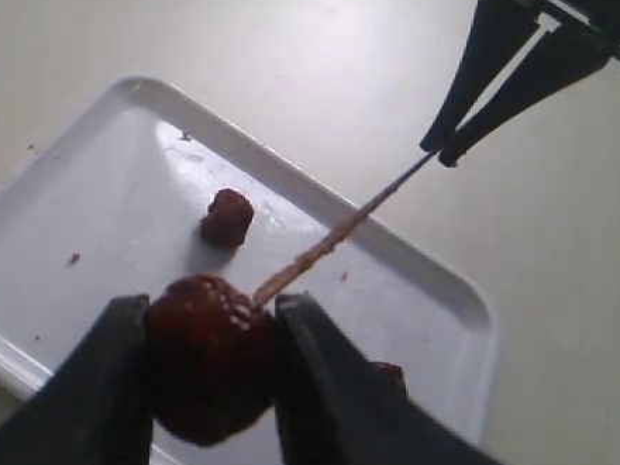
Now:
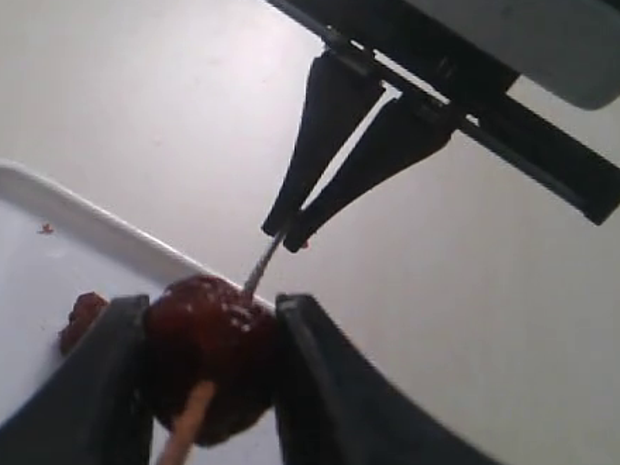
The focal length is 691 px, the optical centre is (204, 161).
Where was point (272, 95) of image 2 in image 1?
[385, 42]
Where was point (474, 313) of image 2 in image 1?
[569, 255]
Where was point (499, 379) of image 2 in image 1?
[590, 315]
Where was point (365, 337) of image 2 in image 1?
[466, 262]
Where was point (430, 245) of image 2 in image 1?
[530, 191]
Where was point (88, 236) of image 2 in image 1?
[221, 145]
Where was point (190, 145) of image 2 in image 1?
[310, 79]
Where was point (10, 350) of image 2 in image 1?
[159, 229]
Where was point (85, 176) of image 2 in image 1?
[218, 96]
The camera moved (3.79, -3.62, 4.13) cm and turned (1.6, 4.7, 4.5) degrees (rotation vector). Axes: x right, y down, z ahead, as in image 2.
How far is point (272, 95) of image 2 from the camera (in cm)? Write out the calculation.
Match in image 1: (385, 42)
Lens distortion: small
Without the rotation = (385, 42) rotated by (-1.6, -4.7, -4.5) degrees = (316, 52)
Shift in x = 316 - 272 = 44 px
Pixels from centre = 316 - 204 = 112 px
Depth = (focal length * move right - pixels from centre * move ahead) / shift = (691 * 3.79 - 112 * 4.13) / 44 = (2618.89 - 462.56) / 44 = 2156.33 / 44 = 49.0 cm
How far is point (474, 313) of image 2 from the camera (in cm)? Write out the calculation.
Match in image 1: (569, 255)
Lens distortion: small
Without the rotation = (569, 255) rotated by (-1.6, -4.7, -4.5) degrees = (507, 245)
Shift in y = 245 - 313 = -68 px
Pixels from centre = 245 - 161 = 84 px
Depth = (focal length * move down - pixels from centre * move ahead) / shift = (691 * (-3.62) - 84 * 4.13) / (-68) = (-2501.42 - 346.92) / (-68) = -2848.34 / (-68) = 41.9 cm
